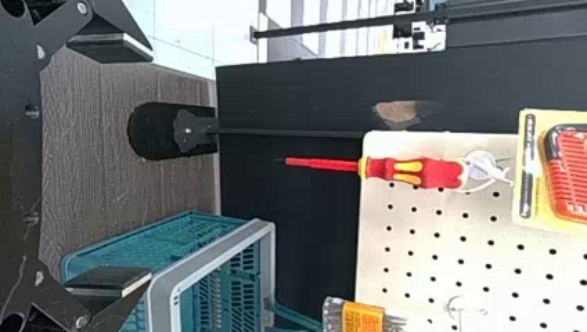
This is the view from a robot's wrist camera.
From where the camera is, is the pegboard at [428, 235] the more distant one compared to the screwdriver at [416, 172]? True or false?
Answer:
true
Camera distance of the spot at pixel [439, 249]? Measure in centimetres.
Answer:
roughly 37.5 centimetres
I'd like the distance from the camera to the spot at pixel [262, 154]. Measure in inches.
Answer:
roughly 20.0 inches
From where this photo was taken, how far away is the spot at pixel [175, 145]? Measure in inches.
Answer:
roughly 17.6 inches
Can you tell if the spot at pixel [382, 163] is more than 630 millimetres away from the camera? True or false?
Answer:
false
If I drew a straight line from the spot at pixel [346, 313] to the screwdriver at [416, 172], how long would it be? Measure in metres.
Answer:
roughly 0.176 metres
